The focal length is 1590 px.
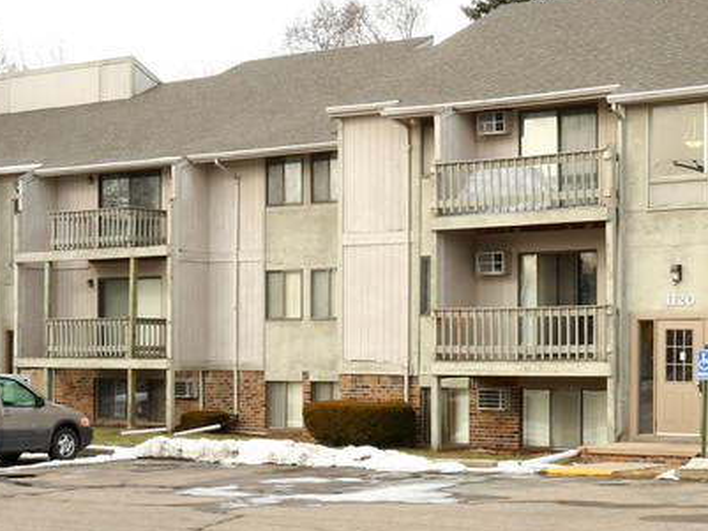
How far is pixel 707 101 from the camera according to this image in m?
27.9

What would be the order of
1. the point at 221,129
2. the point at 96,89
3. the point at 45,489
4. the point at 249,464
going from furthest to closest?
the point at 96,89
the point at 221,129
the point at 249,464
the point at 45,489

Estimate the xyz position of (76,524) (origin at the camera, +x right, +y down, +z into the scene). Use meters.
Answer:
(-3.04, 2.86, 18.26)

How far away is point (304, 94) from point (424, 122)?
7.15 meters

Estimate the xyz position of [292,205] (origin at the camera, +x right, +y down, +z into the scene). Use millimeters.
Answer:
(-1373, -1367, 36299)

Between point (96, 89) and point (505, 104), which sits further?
point (96, 89)

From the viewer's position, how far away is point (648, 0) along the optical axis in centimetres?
3333

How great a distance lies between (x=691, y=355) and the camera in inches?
1106

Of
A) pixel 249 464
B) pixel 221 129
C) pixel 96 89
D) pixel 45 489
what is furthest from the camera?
pixel 96 89

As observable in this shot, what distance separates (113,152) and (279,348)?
714cm

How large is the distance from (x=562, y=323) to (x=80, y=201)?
1598 centimetres

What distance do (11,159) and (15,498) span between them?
2209 cm

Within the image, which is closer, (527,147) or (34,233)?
(527,147)

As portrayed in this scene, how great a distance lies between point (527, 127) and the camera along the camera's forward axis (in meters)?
30.8

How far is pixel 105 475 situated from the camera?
26791mm

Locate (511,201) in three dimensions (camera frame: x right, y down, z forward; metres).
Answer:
(2.98, -1.20, 30.01)

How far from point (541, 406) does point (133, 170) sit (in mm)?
13050

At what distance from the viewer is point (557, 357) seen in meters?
29.2

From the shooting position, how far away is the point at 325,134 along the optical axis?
35.2m

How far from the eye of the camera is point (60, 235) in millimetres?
39713

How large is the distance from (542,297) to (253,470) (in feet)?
22.8

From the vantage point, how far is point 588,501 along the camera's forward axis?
20293 millimetres
